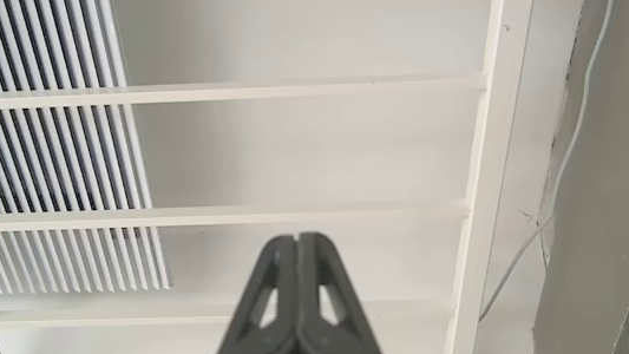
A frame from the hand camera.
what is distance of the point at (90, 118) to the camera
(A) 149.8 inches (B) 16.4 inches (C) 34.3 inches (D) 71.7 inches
C
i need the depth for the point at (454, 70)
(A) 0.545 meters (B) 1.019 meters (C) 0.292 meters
B
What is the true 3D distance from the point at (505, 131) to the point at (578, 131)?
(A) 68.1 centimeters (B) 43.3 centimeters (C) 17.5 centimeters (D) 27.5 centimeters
C
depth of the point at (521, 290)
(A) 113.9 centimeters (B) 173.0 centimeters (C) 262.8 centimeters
A
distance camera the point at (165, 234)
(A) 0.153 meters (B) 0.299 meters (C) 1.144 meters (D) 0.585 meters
C
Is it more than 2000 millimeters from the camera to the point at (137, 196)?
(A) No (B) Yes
A
